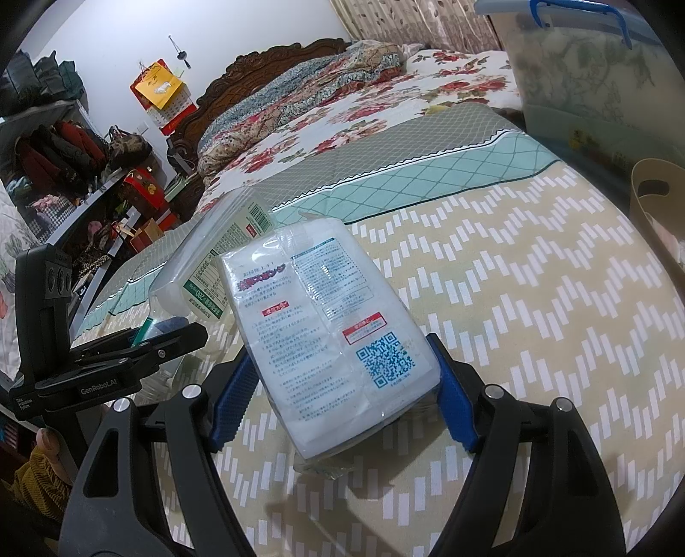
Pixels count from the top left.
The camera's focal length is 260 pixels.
1. What's the camera depth reading for the spot at pixel 456,418?
0.07 m.
2. What's the depth to the spot at pixel 168,134?
1.65 m.
3. The spot at pixel 249,113 is how far from the camera?
1.45 m.
4. Camera-to-spot at pixel 556,256 range?
0.12 m.
5. What's the additional depth of the spot at pixel 224,127 compared with the spot at pixel 397,179?
1.18 m.
6. how far between the spot at pixel 224,127 and the spot at pixel 210,92
0.60 m.
7. What's the camera's distance to the spot at pixel 210,92?
1.56 m.
